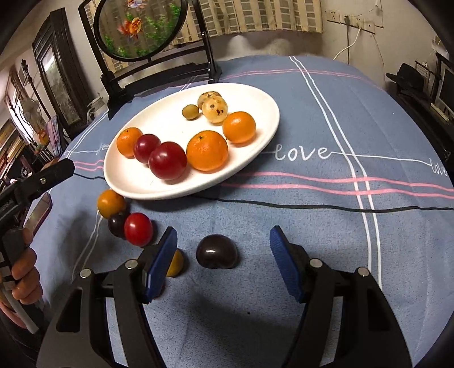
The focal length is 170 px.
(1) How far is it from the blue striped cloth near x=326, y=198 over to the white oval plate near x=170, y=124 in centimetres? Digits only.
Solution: 25.7
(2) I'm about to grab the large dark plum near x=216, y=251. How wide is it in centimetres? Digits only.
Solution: 3.2
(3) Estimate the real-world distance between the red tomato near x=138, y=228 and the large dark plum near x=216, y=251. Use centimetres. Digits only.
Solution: 7.6
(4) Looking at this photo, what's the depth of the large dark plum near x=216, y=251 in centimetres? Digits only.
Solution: 11.8
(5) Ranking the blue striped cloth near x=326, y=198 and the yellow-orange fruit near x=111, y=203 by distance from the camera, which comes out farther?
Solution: yellow-orange fruit
